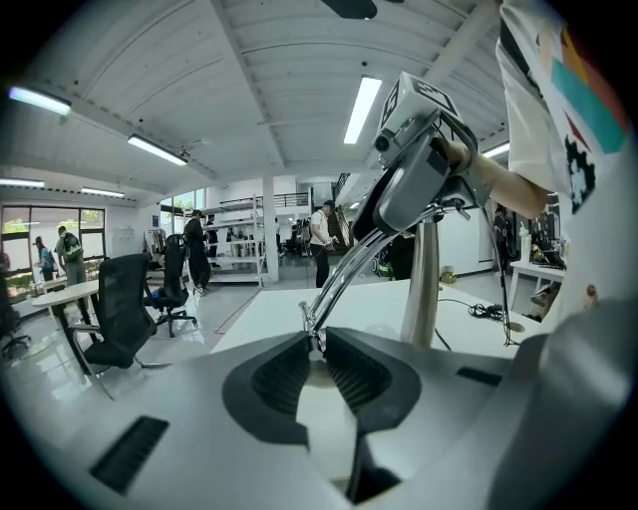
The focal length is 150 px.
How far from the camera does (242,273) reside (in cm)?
352.5

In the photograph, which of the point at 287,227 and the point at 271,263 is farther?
the point at 287,227

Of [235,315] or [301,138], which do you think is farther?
[301,138]

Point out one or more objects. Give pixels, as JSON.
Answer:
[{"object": "chrome post", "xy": [428, 289]}]

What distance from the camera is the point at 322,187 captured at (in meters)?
5.432

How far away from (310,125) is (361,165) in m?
1.834

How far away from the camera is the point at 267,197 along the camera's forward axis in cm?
335.0

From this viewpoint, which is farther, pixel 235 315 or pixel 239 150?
pixel 239 150

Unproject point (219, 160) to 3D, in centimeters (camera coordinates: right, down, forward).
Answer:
(-215.8, -207.1, 261.5)

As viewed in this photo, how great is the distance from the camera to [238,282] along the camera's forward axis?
11.043 feet

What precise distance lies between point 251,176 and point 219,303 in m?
2.926

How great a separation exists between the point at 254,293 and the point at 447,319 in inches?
116.14

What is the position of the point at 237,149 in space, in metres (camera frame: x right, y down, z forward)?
(-1.600, -2.091, 2.401)

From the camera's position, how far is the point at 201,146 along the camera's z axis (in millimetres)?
1986

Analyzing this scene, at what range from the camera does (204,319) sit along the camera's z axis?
1.737 meters

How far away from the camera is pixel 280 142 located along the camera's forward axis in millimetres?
2447

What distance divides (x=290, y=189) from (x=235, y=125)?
145.50 inches

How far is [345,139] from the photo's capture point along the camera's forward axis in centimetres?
191.0
